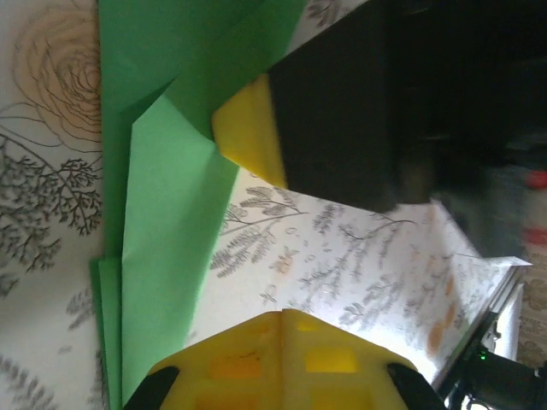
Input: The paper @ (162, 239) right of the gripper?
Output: No.
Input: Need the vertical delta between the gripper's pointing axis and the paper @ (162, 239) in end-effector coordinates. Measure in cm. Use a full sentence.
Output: For the arm to point straight at the paper @ (162, 239), its up/down shift in the gripper's own frame is 0.9 cm up.
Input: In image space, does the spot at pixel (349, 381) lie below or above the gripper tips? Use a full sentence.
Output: In the shot, the spot at pixel (349, 381) is below the gripper tips.
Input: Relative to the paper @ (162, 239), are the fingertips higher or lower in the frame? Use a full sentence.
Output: In the frame, the fingertips appear lower than the paper @ (162, 239).
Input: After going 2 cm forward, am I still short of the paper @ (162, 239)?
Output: Yes.
